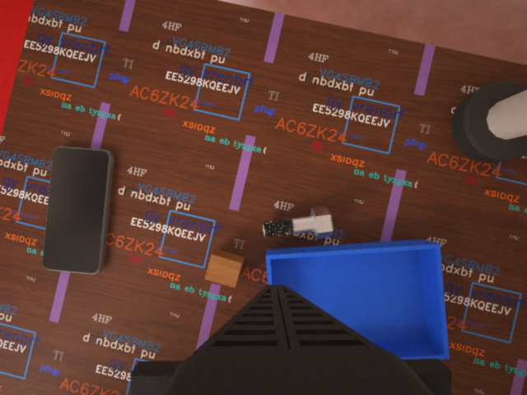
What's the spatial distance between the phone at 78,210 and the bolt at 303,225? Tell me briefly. It comes to 269mm.
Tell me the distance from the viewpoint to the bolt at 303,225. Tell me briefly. The camera is 252mm from the bolt at 303,225.
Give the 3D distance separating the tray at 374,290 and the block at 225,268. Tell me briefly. Around 178mm, point to point.
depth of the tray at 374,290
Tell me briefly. Approximately 271mm.
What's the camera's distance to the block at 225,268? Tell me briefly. Looks like 252mm.
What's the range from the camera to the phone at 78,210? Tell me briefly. Roughly 276mm.
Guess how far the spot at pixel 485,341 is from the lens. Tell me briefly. About 270mm from the camera.
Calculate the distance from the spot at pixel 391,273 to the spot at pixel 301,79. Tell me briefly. I get 258mm.
